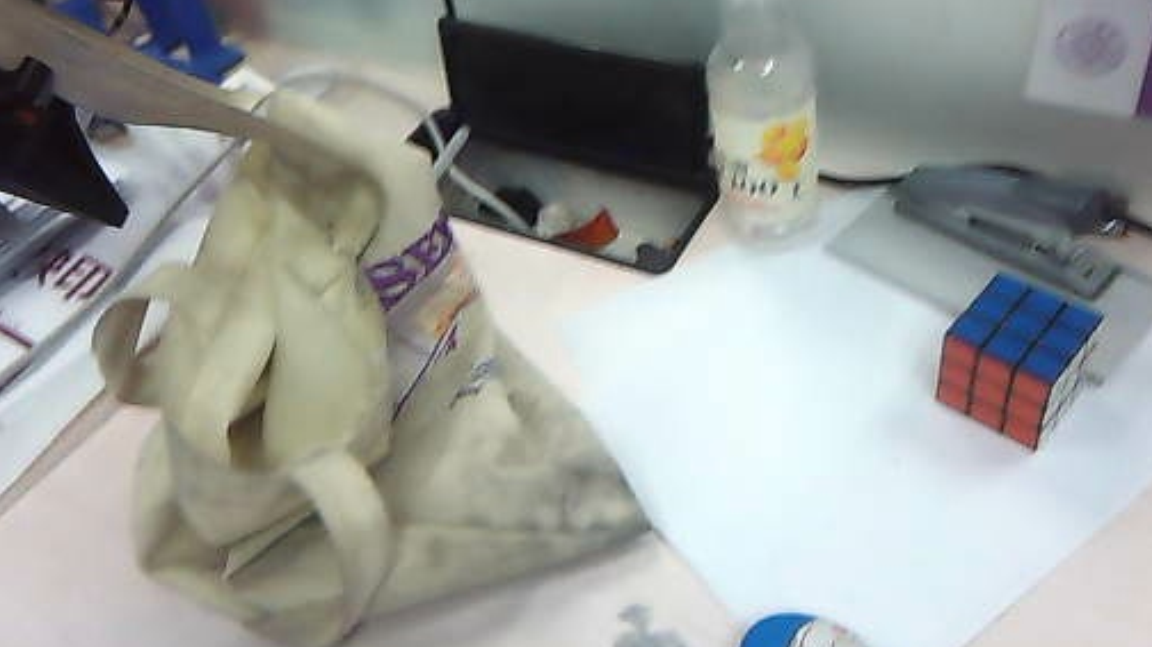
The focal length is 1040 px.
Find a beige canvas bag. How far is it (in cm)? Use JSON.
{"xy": [348, 302], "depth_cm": 46.8}
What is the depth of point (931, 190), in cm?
66.1
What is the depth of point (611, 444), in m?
0.593
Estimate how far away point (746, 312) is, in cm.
64.9
